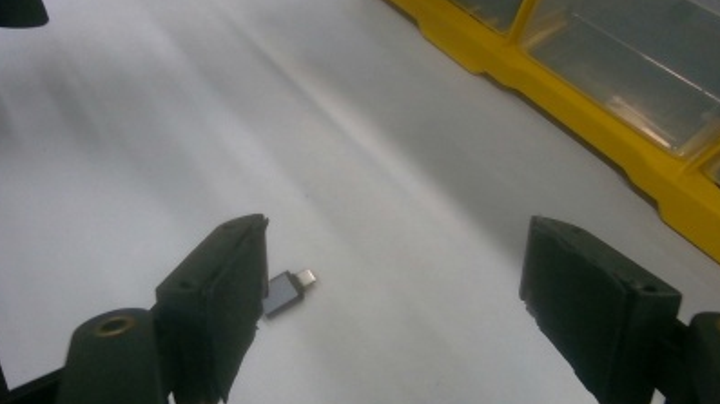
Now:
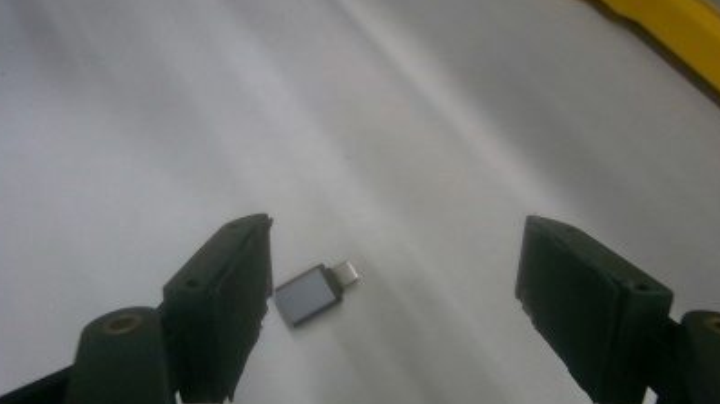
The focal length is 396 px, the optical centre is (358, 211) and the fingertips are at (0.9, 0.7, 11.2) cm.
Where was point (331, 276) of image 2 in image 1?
[295, 279]
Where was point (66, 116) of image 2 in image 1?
[88, 172]
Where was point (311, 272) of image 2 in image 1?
[279, 277]
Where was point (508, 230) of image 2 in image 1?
[442, 248]
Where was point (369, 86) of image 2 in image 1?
[321, 143]
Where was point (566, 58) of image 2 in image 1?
[471, 118]
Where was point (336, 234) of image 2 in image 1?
[299, 249]
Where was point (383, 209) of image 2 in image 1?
[335, 230]
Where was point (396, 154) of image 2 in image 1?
[345, 192]
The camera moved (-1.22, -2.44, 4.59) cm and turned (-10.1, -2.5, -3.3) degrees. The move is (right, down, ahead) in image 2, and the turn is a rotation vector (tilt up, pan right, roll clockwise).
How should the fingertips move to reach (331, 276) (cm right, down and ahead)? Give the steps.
In image 1: (295, 279)
Lens distortion: small
With the camera's turn undone = (295, 279) rotated by (10.1, 2.5, 3.3) degrees = (312, 205)
Parallax in y = 205 - 276 = -71 px
Pixels from centre = 205 - 211 = -6 px
Depth = (focal length · move down - pixels from centre · move ahead) / parallax = (396 · (-2.44) - (-6) · 4.59) / (-71) = (-966.24 - (-27.54)) / (-71) = -938.7 / (-71) = 13.2 cm
Right of the camera = (x - centre x) · depth / focal length = (331 - 358) · 13.2 / 396 = -0.9 cm
Down from the camera = (y - centre y) · depth / focal length = (276 - 211) · 13.2 / 396 = 2.2 cm
From the fingertips = (right, down, depth) - fingertips = (-0.9, 2.2, 13.2) - (0.9, 0.7, 11.2) = (-1.8, 1.5, 2.0) cm
Would closing now pinch that exact spot? no
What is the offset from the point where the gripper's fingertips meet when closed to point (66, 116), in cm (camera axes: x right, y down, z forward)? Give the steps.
In image 1: (88, 172)
Lens distortion: small
With the camera's turn undone = (88, 172) rotated by (10.1, 2.5, 3.3) degrees = (108, 86)
Parallax in x = 108 - 66 = 42 px
Pixels from centre = 108 - 358 = -250 px
Depth = (focal length · move right - pixels from centre · move ahead) / parallax = (396 · (-1.22) - (-250) · 4.59) / 42 = (-483.12 - (-1147.5)) / 42 = 664.38 / 42 = 15.8 cm
Right of the camera ≈ -11.8 cm
Down from the camera ≈ -3.9 cm
From the fingertips = (right, down, depth) - fingertips = (-11.8, -3.9, 15.8) - (0.9, 0.7, 11.2) = (-12.7, -4.6, 4.6) cm
Would closing now pinch that exact spot? no
